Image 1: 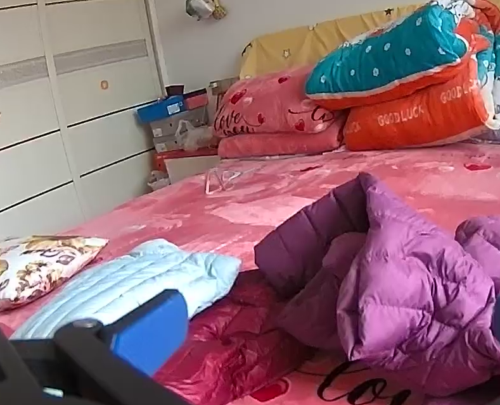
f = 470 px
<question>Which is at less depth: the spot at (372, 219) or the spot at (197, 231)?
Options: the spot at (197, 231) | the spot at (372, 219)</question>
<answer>the spot at (372, 219)</answer>
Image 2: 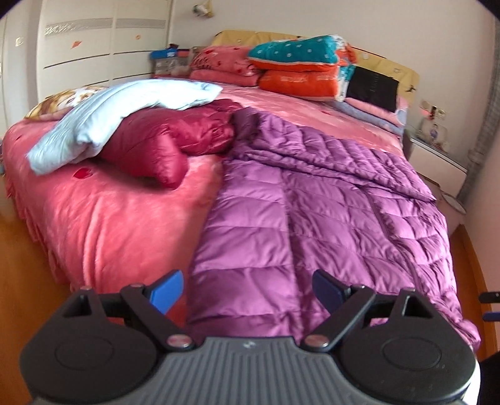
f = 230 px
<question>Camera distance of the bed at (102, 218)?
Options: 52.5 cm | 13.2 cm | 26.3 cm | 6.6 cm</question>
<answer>26.3 cm</answer>
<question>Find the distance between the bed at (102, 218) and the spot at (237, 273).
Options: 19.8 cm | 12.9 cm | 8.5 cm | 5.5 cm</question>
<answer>19.8 cm</answer>
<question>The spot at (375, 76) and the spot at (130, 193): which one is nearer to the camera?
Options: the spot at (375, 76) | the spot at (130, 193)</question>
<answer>the spot at (130, 193)</answer>
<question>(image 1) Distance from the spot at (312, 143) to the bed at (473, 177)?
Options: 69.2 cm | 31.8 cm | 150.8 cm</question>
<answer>69.2 cm</answer>
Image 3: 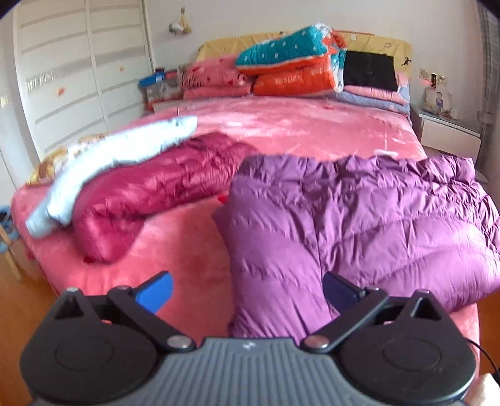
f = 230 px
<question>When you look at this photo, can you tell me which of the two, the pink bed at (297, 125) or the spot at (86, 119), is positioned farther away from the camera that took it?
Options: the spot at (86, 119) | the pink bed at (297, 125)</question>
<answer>the spot at (86, 119)</answer>
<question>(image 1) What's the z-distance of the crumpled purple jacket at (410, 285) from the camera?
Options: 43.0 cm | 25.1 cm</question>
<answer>43.0 cm</answer>
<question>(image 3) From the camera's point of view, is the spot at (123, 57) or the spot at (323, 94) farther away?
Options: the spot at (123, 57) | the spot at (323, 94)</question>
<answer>the spot at (123, 57)</answer>
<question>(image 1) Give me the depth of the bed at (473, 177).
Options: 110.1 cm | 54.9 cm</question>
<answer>110.1 cm</answer>
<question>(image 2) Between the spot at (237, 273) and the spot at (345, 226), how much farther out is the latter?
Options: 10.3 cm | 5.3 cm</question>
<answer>10.3 cm</answer>
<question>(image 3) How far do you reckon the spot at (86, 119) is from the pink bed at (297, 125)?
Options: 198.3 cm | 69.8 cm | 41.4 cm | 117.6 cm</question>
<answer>198.3 cm</answer>
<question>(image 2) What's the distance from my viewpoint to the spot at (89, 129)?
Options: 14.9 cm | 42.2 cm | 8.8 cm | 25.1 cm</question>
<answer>25.1 cm</answer>
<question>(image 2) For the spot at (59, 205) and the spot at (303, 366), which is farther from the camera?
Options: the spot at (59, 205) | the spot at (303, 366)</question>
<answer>the spot at (59, 205)</answer>
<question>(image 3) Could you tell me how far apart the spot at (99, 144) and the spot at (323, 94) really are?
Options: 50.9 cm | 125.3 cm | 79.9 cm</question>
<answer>125.3 cm</answer>
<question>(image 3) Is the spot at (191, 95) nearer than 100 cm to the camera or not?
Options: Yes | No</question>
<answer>No</answer>
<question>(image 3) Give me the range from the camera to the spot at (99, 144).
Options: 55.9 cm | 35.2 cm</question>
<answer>35.2 cm</answer>
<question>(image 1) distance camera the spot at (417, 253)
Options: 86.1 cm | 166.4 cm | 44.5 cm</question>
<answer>44.5 cm</answer>
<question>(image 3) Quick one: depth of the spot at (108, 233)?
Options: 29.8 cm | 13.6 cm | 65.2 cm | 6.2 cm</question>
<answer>29.8 cm</answer>
